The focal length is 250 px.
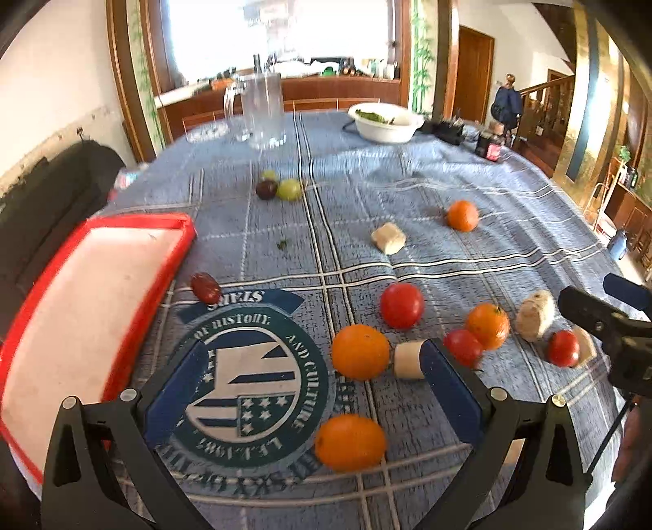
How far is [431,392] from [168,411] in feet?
0.484

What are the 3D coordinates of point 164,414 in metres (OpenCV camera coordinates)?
(-0.050, 0.049, 0.062)

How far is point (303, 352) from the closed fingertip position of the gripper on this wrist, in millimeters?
42

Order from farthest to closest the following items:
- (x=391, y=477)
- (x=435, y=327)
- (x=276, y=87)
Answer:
(x=276, y=87), (x=435, y=327), (x=391, y=477)

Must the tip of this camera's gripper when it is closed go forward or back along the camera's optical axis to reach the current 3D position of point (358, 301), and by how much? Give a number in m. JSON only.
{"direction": "forward", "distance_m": 0.061}

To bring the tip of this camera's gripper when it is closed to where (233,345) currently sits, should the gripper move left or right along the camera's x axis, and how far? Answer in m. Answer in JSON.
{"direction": "left", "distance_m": 0.057}

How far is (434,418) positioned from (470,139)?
1.942 feet

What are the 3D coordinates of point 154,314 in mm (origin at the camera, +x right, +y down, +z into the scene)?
(-131, 38, 174)

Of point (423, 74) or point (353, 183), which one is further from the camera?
point (423, 74)

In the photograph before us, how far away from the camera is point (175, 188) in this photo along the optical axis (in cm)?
30.3

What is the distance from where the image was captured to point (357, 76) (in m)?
0.883

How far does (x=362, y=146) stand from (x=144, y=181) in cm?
41.8

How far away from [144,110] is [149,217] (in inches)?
56.95

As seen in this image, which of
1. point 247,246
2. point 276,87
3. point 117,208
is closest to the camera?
point 247,246

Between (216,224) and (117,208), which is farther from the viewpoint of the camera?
(117,208)

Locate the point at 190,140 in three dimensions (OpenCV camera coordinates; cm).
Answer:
(-30.3, -31.3, 50.6)

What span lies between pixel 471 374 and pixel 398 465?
83 mm

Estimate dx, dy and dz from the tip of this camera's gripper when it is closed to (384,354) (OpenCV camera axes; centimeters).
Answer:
(4.1, 1.6, 0.6)

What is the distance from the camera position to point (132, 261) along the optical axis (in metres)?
0.223

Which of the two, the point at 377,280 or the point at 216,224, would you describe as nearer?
the point at 377,280

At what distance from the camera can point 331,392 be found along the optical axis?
144 mm

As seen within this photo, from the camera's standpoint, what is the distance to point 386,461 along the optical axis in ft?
0.355

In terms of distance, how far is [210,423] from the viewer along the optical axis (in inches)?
5.04

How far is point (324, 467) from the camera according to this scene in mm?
110

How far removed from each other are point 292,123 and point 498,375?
0.616m

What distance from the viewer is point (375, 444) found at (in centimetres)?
9.5

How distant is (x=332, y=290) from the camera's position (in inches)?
7.87
